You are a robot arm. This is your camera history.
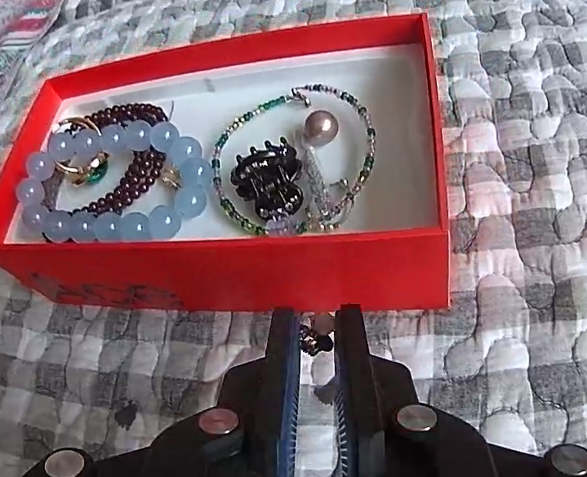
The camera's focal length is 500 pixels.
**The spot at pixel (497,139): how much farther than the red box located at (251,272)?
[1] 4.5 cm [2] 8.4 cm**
[1] 4.5 cm

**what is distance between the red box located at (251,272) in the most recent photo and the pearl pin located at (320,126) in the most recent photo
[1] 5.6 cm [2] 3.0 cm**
[1] 5.6 cm

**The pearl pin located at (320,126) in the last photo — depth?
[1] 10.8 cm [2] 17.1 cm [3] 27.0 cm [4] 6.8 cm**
[2] 17.1 cm

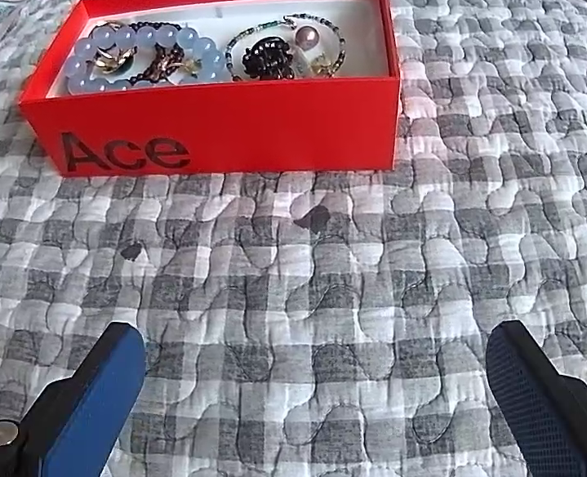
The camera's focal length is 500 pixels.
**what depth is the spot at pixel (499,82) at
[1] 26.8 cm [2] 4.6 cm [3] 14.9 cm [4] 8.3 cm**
[1] 26.8 cm

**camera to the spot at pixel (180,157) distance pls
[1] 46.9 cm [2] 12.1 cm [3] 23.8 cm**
[3] 23.8 cm

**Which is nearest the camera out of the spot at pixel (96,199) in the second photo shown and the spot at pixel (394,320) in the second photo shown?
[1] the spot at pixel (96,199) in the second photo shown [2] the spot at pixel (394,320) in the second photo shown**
[2] the spot at pixel (394,320) in the second photo shown

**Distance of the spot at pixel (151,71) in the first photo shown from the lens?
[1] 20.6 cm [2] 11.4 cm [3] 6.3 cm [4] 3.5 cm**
[1] 20.6 cm

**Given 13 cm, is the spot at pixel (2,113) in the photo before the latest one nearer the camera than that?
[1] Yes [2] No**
[2] No

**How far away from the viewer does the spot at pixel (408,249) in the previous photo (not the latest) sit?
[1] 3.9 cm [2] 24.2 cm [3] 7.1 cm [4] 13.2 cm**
[4] 13.2 cm

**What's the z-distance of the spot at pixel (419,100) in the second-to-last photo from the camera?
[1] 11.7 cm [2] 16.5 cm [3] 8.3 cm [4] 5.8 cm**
[2] 16.5 cm

